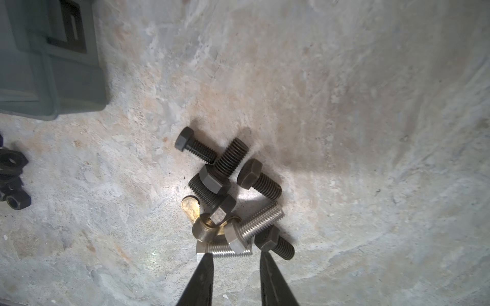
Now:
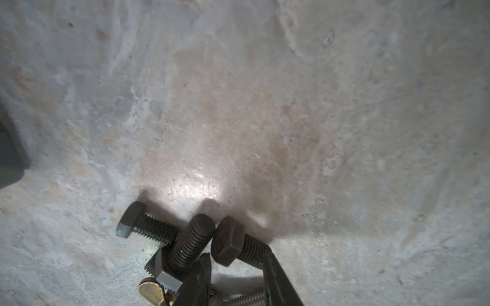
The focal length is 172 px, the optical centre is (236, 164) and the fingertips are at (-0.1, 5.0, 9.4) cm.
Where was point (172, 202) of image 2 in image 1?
[214, 130]
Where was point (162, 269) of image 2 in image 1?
[208, 173]
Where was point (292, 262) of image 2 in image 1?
[306, 184]
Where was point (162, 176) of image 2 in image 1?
[210, 107]
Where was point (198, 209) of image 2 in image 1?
[234, 136]
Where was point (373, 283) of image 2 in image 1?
[372, 204]
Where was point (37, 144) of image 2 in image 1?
[119, 83]
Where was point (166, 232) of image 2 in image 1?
[208, 153]
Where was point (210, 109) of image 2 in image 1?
[252, 51]
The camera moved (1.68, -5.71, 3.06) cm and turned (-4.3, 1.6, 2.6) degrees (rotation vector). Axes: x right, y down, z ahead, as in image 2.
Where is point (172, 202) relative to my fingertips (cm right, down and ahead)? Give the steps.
Match in image 1: (214, 130)
Lens distortion: small
Corrected for the turn = (214, 130) rotated by (4.3, -1.6, -2.6) degrees = (207, 117)
Shift in y = 117 - 202 = -85 px
Pixels from centre = 117 - 164 = -47 px
Depth = (focal length * move down - pixels from centre * move ahead) / shift = (172 * (-5.71) - (-47) * 3.06) / (-85) = (-982.12 - (-143.82)) / (-85) = -838.3 / (-85) = 9.9 cm
Right of the camera ~ -3.7 cm
Down from the camera ~ 2.0 cm
From the fingertips = (right, down, depth) - fingertips = (-3.7, 2.0, 9.9) - (-0.1, 5.0, 9.4) = (-3.6, -3.0, 0.5) cm
Between the fingers? no
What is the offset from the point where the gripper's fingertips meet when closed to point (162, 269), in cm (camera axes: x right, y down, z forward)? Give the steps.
Match in image 1: (208, 173)
Lens distortion: small
Corrected for the turn = (208, 173) rotated by (4.3, -1.6, -2.6) degrees = (203, 161)
Shift in y = 161 - 269 = -108 px
Pixels from centre = 161 - 164 = -3 px
Depth = (focal length * move down - pixels from centre * move ahead) / shift = (172 * (-5.71) - (-3) * 3.06) / (-108) = (-982.12 - (-9.18)) / (-108) = -972.94 / (-108) = 9.0 cm
Right of the camera ~ -3.9 cm
Down from the camera ~ 5.1 cm
From the fingertips = (right, down, depth) - fingertips = (-3.9, 5.1, 9.0) - (-0.1, 5.0, 9.4) = (-3.8, 0.1, -0.4) cm
Between the fingers? maybe
